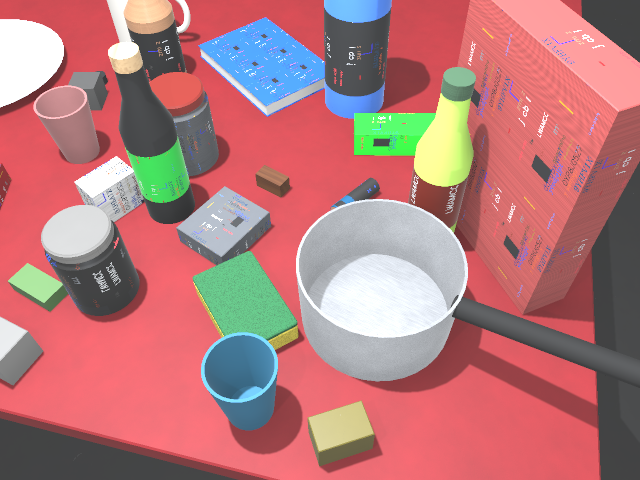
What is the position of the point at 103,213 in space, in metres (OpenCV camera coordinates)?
(-0.223, -0.027, 0.618)

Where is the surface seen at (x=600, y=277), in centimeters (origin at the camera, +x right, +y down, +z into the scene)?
(80.7, 10.8, 172.6)

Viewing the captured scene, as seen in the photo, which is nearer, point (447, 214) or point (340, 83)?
point (447, 214)

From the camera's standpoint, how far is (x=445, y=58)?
3.167ft

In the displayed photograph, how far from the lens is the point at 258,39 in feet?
3.184

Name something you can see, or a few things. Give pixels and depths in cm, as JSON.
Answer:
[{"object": "jar", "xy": [189, 118], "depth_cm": 73.0}, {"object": "block", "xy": [272, 181], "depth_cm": 76.9}]

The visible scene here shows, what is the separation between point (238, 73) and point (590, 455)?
689 millimetres

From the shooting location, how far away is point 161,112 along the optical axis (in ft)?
2.124

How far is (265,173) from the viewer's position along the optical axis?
778 millimetres

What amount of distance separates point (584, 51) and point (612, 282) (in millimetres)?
1401

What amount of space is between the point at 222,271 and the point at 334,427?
21.8 centimetres

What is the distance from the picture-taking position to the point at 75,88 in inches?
31.06

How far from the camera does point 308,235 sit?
62.1 centimetres

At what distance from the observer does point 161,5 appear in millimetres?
836

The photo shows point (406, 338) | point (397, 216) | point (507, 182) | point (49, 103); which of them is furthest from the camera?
point (49, 103)

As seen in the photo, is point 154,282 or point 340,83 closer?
point 154,282

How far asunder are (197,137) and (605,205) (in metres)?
0.475

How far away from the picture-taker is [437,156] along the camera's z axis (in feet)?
1.995
